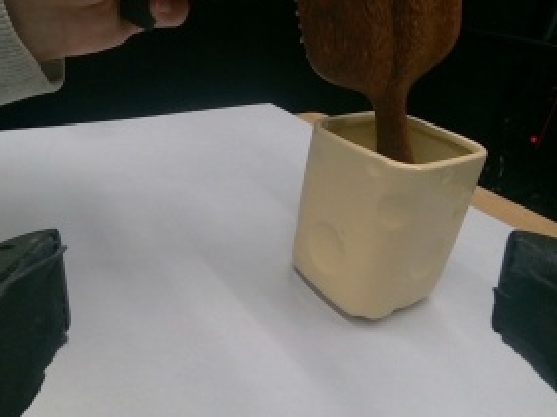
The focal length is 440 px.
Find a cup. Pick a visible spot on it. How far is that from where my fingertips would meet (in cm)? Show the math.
Where the fingertips would meet: at (275, 240), depth ≈ 11.2 cm
Cup: at (381, 209), depth ≈ 23.5 cm
Forward = object depth - fingertip depth = 23.5 - 11.2 = 12.3 cm
Right of the fingertips ≈ 6.7 cm
Down from the fingertips ≈ -0.9 cm
Distance = √(forward² + right² + down²) = √(12.3² + 6.7² + (-0.9)²) = 14.0 cm
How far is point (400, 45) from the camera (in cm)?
23.0
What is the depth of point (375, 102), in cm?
25.2
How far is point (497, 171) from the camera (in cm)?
171.2
